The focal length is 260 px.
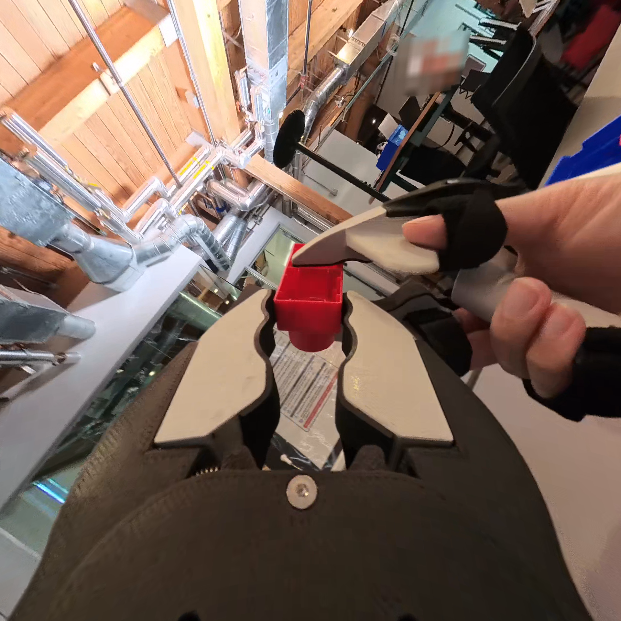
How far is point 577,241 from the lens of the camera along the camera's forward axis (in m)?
0.10

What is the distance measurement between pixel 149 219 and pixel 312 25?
3.73 meters

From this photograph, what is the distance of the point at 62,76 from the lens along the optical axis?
1.77m

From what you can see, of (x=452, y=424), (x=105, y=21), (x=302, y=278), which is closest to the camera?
(x=452, y=424)

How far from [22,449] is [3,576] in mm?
918

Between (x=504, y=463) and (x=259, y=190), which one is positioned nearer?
(x=504, y=463)

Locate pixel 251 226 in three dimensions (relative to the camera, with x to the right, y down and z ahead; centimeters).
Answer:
(-98.8, -140.5, 436.1)

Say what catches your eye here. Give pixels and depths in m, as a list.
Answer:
- red block [307, 310]: 0.119 m

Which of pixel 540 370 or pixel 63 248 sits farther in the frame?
pixel 63 248

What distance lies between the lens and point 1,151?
1.39 m

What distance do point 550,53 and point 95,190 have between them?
511.0 cm

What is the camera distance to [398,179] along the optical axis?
240.8 cm

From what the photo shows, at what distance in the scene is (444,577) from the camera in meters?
0.04

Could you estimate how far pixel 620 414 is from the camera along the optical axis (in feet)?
0.29

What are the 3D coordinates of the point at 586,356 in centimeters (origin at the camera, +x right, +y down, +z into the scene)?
(9.3, 1.5, 8.7)

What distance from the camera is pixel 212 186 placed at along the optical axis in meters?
3.26

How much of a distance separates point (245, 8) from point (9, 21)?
1.53 m

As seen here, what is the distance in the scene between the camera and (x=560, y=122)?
38.53 inches
